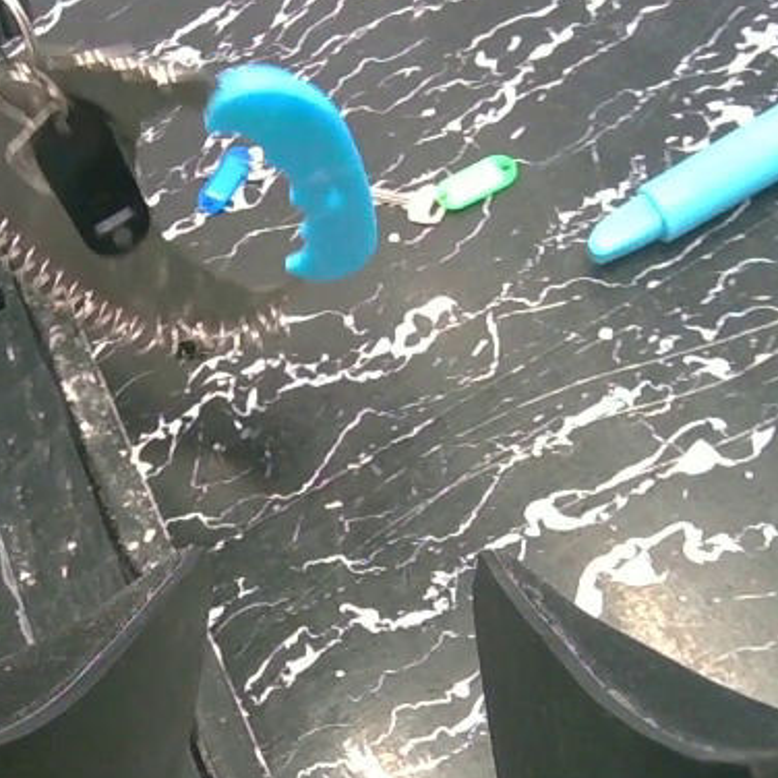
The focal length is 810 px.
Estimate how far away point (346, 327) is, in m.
0.463
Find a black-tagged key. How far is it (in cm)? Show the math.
Position in the image: (79, 154)
Endpoints: (62, 120), (127, 251)
Apparent size = √((127 − 62)² + (251 − 120)²) = 146 px
Physical size ≈ 3.8 cm
Distance = focal length × physical size / apparent size = 810 × 3.8 / 146 = 21.1 cm
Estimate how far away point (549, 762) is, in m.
0.096
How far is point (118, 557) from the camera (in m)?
0.461
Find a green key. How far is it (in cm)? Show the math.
Position in the image: (487, 174)
Endpoints: (439, 201), (515, 163)
Apparent size = √((515 − 439)² + (201 − 163)²) = 85 px
Physical size ≈ 4.9 cm
Distance = focal length × physical size / apparent size = 810 × 4.9 / 85 = 46.7 cm
